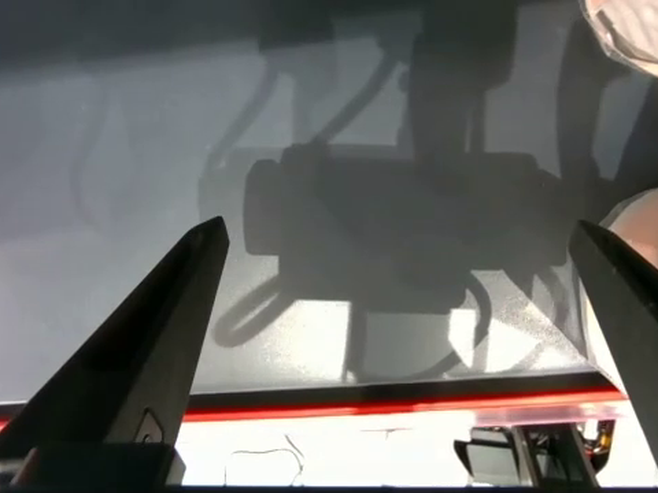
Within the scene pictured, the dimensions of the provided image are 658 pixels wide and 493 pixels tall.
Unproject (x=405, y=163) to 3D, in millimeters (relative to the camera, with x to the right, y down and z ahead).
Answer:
(27, -29, 159)

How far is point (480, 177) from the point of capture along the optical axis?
0.156m

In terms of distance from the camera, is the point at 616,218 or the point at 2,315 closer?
the point at 616,218

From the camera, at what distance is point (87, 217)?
176 mm

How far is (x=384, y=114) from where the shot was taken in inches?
6.17

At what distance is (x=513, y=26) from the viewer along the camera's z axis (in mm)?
145

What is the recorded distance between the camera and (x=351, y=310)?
0.168 metres

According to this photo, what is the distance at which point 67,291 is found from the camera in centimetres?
18.0

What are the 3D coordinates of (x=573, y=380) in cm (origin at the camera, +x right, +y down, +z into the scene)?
(9.3, 5.1, 16.3)

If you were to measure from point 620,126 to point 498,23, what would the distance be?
0.054 meters

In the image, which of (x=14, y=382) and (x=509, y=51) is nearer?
(x=509, y=51)

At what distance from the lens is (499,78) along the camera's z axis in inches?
5.87

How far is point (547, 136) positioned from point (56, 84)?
17.4cm

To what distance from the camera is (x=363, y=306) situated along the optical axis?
168mm

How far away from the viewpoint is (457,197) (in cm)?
15.8

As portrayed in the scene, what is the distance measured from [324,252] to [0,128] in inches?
4.94

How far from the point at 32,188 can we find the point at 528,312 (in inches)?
7.44

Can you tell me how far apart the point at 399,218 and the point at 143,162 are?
3.74 inches

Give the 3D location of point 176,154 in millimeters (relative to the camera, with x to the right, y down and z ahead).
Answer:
(-54, -33, 169)

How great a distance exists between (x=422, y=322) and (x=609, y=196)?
7.9 centimetres
